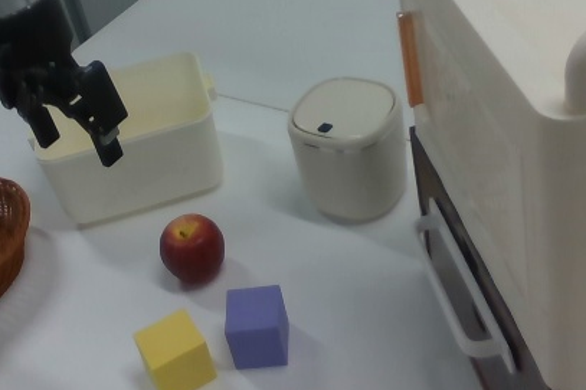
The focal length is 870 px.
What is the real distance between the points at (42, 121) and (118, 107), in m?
0.121
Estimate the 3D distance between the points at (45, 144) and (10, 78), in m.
0.074
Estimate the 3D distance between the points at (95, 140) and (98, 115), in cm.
3.9
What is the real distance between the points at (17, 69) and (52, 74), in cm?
3.0
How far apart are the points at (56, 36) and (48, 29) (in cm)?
1.1
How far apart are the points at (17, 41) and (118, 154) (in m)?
0.141
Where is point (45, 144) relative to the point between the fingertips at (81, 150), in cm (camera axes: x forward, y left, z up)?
2.2, 3.8, 0.4
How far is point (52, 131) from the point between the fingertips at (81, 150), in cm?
4.5
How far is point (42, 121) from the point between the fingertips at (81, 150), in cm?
5.0
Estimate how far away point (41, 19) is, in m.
0.727
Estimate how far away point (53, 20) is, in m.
0.738
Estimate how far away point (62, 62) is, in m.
0.749
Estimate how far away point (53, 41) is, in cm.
73.9
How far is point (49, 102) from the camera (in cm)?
78.7
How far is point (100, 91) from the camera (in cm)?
74.5
